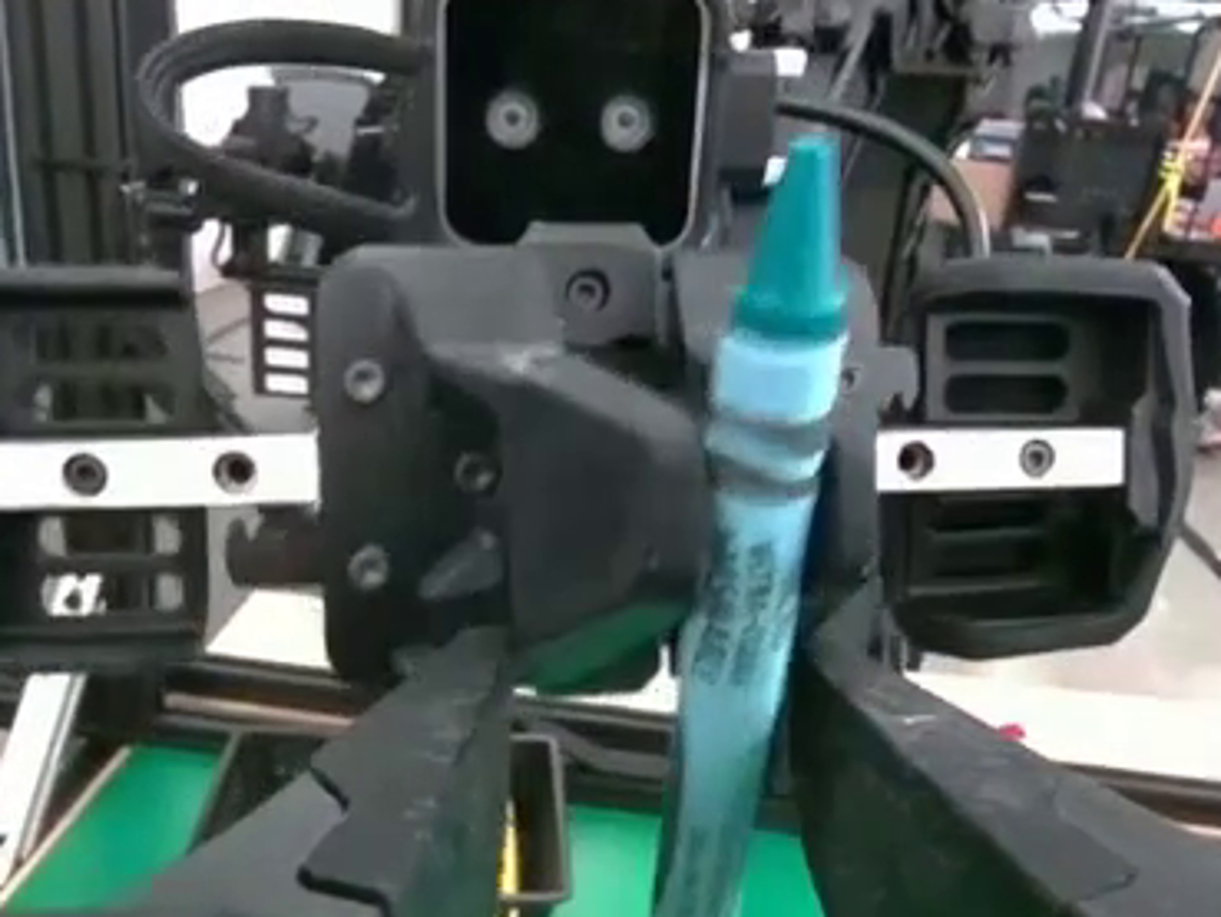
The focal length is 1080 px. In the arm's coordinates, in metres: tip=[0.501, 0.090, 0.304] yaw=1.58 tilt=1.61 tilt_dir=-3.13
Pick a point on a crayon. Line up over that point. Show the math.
Crayon: at (739, 584)
Going straight down, the gripper lands at: (668, 694)
Error right in the picture: about 0.003 m
Error up in the picture: about -0.015 m (measured in the arm's xy plane; from this camera angle, the point appears above the landing spot)
Picture right, in the arm's axes = (cos(yaw), sin(yaw)) = (cos(1.58), sin(1.58)) = (-0.009, 1.000)
Picture up, in the arm's axes = (-sin(yaw), cos(yaw)) = (-1.000, -0.009)
Move = error right * picture right + error up * picture up = 0.003 * (-0.009, 1.000) + (-0.015) * (-1.000, -0.009) = (0.015, 0.003) m
Target = tip + move = (0.501, 0.090) + (0.015, 0.003) = (0.516, 0.093) m
Length of the move = sqrt(0.015^2 + 0.003^2) = 0.015 m
Lined up before the move (within 0.02 m)? 0.015 < 0.02, so yes
